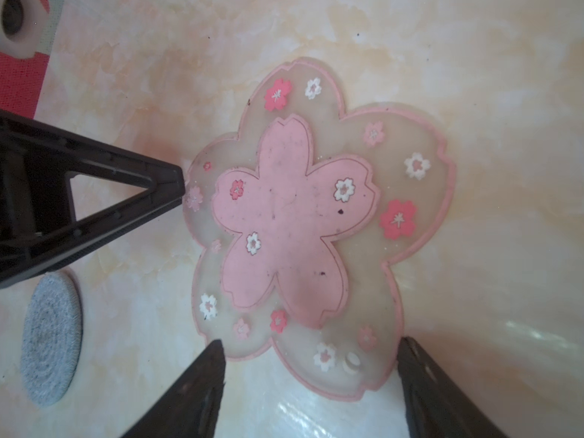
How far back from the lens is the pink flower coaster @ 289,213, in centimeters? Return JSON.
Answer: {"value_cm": 13}
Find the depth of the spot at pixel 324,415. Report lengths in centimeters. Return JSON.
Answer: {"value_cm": 11}
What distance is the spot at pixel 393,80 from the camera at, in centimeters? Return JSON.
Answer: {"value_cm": 11}
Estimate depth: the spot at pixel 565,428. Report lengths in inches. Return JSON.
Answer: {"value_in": 3}
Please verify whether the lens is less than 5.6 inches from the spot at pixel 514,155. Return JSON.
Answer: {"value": true}
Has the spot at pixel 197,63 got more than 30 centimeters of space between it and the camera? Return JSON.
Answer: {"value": false}
